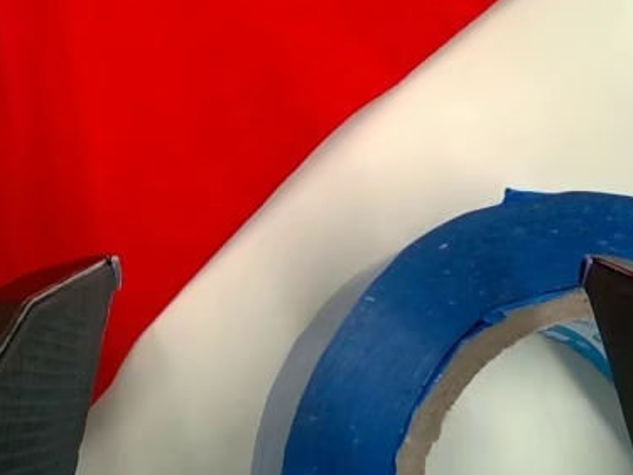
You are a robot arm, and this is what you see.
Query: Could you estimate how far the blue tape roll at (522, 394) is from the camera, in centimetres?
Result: ~13.7 centimetres.
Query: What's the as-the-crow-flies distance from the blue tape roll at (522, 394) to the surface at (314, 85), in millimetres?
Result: ~80 millimetres.
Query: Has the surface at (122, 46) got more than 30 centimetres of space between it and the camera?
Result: Nope.
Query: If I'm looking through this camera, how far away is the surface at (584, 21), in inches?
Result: ~6.5 inches.
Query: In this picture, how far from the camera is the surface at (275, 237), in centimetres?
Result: ~13.8 centimetres.
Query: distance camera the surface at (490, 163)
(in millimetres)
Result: ~152 millimetres.
